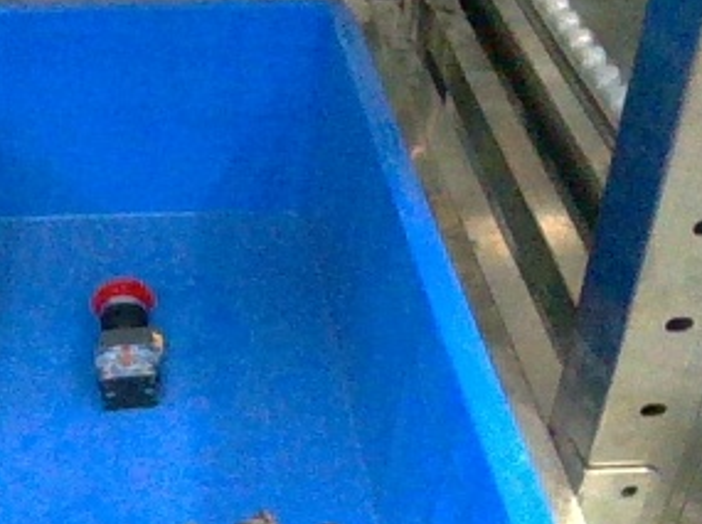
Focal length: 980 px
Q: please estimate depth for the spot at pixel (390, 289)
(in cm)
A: 45.7
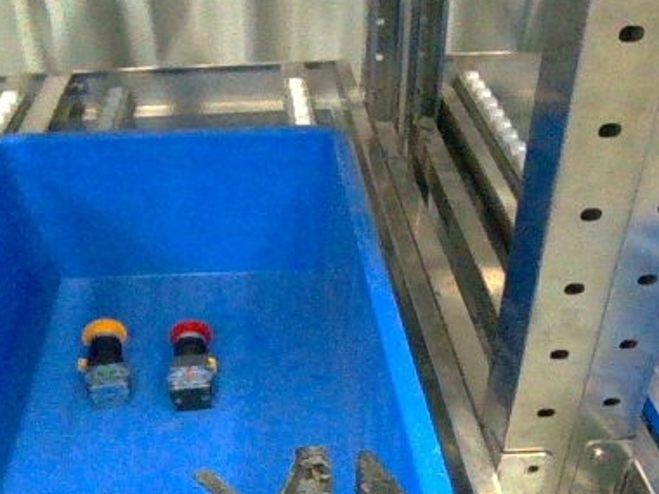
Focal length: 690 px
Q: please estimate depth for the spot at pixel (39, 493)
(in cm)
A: 49.2
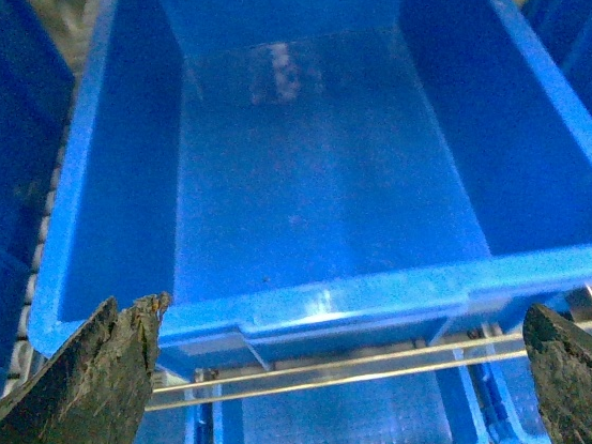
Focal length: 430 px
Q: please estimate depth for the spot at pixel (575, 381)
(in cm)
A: 8.0
